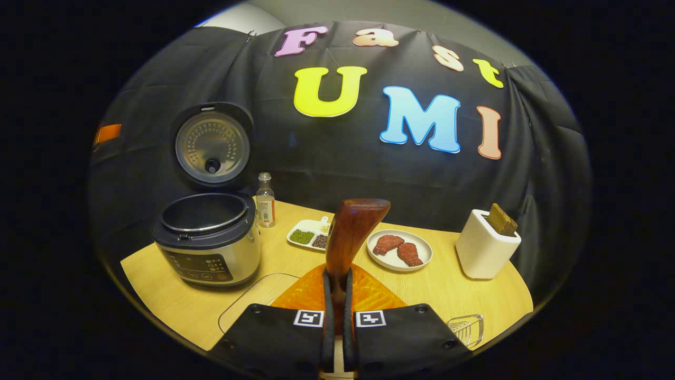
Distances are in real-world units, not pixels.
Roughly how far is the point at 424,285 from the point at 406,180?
1.612 ft

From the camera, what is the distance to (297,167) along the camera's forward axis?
2.446 ft

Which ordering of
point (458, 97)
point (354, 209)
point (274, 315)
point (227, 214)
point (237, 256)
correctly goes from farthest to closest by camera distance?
1. point (458, 97)
2. point (227, 214)
3. point (237, 256)
4. point (354, 209)
5. point (274, 315)

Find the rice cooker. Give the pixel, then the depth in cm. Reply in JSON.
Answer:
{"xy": [207, 240], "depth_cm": 19.4}

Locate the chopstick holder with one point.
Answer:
[485,245]

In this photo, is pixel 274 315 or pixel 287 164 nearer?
pixel 274 315

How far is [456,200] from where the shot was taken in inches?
25.71

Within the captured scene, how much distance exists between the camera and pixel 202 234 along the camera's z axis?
0.644 feet

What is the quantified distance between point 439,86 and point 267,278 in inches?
40.77

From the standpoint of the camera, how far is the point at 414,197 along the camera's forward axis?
69.2 cm

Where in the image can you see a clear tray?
[247,300]

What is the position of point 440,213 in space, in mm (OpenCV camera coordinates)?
(480, 125, 686)

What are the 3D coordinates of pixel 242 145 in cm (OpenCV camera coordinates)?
(-20.8, -11.2, 31.8)

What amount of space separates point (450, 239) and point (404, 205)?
268 millimetres

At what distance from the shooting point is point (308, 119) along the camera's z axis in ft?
2.232

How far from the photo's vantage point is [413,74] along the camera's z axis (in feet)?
1.812

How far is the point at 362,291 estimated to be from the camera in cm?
9.0

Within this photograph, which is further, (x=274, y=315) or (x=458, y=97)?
(x=458, y=97)

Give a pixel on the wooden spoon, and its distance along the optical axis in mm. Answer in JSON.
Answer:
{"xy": [350, 232], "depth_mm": 95}

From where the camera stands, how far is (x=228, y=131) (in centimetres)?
28.7

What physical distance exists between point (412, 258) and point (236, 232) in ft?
1.398
